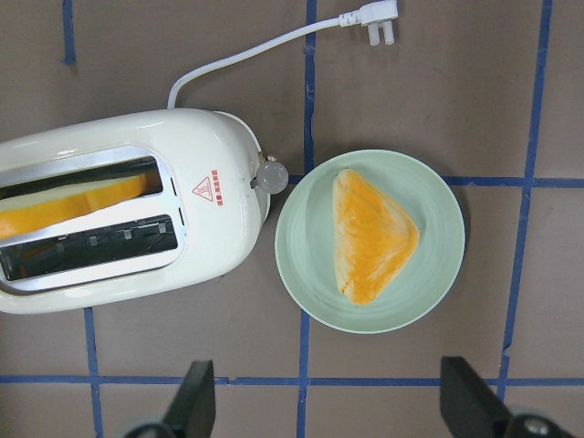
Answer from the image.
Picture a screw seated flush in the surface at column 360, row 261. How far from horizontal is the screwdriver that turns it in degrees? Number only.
80
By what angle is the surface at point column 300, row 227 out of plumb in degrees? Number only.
77
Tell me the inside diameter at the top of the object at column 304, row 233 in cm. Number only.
19.2
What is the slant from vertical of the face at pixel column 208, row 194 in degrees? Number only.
88
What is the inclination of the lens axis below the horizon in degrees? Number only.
79
